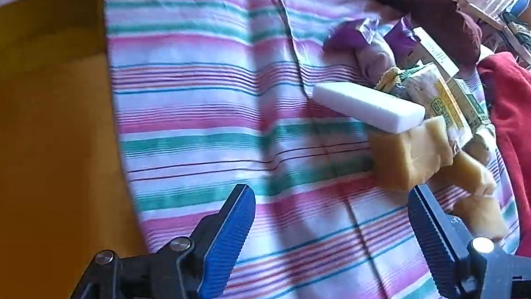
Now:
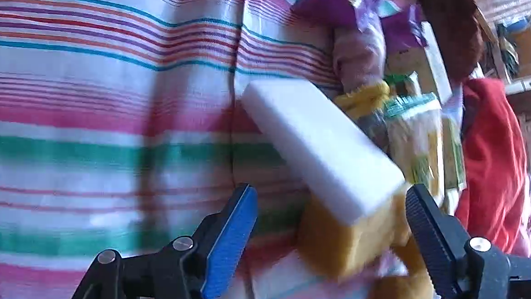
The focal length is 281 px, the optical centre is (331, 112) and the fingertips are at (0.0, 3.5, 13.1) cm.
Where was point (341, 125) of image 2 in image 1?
[375, 92]
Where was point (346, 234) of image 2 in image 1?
[399, 148]
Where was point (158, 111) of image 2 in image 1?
[264, 116]
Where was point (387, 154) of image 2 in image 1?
[411, 101]
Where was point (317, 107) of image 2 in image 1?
[361, 89]
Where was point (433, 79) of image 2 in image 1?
[438, 63]
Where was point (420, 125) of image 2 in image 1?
[425, 78]
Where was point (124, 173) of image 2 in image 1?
[254, 149]
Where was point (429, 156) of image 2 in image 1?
[442, 97]
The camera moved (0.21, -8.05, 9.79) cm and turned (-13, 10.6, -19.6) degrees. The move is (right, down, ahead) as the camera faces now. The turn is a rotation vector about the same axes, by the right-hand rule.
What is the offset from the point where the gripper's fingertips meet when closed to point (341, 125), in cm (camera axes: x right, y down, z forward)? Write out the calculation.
Same point in image 1: (375, 92)
Lens distortion: small
Without the rotation = (375, 92) rotated by (13, -10.6, 19.6) degrees = (339, 35)
Parallax in y = 35 - 125 = -90 px
Pixels from centre = 35 - 112 = -77 px
Depth = (focal length · move down - pixels from centre · move ahead) / parallax = (281 · (-8.05) - (-77) · 9.79) / (-90) = (-2262.05 - (-753.83)) / (-90) = -1508.22 / (-90) = 16.8 cm
Right of the camera = (x - centre x) · depth / focal length = (341 - 331) · 16.8 / 281 = 0.6 cm
Down from the camera = (y - centre y) · depth / focal length = (125 - 112) · 16.8 / 281 = 0.8 cm
From the fingertips = (right, down, depth) - fingertips = (0.6, 0.8, 16.8) - (0.0, 3.5, 13.1) = (0.6, -2.7, 3.7) cm
Between the fingers? no
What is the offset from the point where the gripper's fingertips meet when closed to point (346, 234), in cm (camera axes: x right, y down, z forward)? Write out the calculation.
Same point in image 1: (399, 148)
Lens distortion: small
Without the rotation = (399, 148) rotated by (13, -10.6, 19.6) degrees = (341, 96)
Parallax in y = 96 - 234 = -138 px
Pixels from centre = 96 - 112 = -16 px
Depth = (focal length · move down - pixels from centre · move ahead) / parallax = (281 · (-8.05) - (-16) · 9.79) / (-138) = (-2262.05 - (-156.64)) / (-138) = -2105.41 / (-138) = 15.3 cm
Right of the camera ≈ 0.9 cm
Down from the camera ≈ 7.1 cm
From the fingertips = (right, down, depth) - fingertips = (0.9, 7.1, 15.3) - (0.0, 3.5, 13.1) = (0.9, 3.6, 2.2) cm
Between the fingers? no
